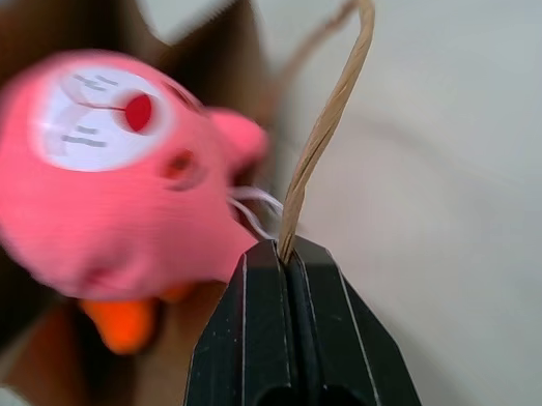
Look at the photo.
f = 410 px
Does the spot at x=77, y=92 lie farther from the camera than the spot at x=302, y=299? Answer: yes
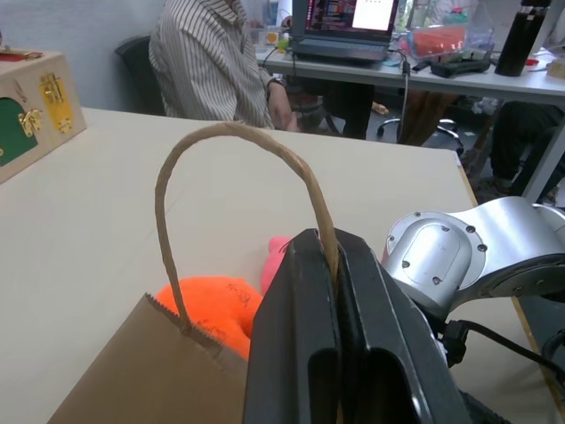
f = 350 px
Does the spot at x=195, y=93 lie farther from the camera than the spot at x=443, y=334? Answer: yes
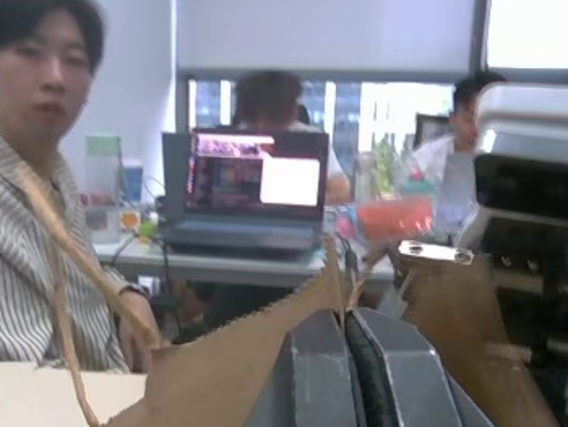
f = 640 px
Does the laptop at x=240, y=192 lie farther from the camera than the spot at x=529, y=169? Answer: yes
